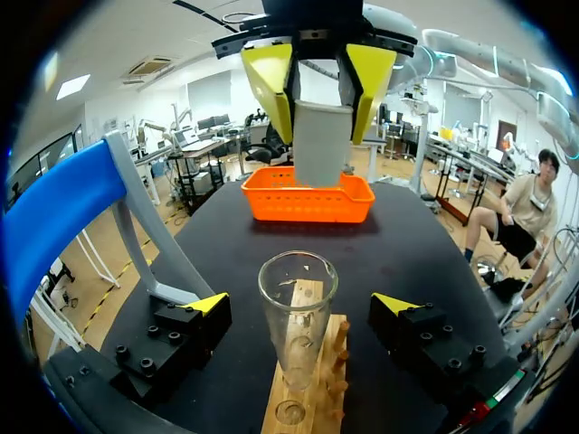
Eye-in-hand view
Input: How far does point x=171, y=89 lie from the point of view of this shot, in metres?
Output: ~3.626 metres
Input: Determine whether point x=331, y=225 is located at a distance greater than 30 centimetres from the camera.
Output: yes
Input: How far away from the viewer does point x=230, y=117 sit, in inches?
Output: ~181.9 inches
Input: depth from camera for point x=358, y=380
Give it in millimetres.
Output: ~165 millimetres
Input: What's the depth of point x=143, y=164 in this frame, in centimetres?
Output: ~197.1 centimetres
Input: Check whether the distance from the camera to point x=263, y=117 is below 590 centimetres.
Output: yes
